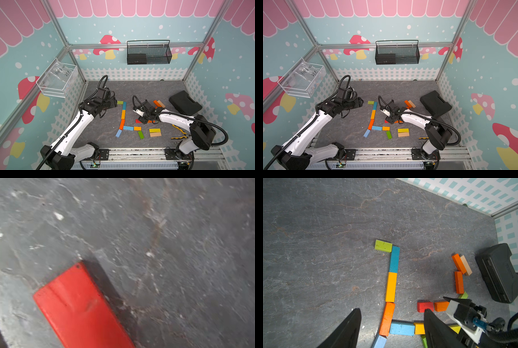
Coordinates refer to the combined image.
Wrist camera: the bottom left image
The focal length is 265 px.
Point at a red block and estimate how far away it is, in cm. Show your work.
Location: (86, 326)
Edge pixels: (62, 344), (112, 312)
Size in the image = sqrt((112 - 62)**2 + (344 - 312)**2) = 59 px
Real size ~ 3.1 cm
Depth = focal length * real size / size in the image = 265 * 3.1 / 59 = 13.9 cm
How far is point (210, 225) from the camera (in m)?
0.17
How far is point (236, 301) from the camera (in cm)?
16.8
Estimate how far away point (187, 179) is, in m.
0.17
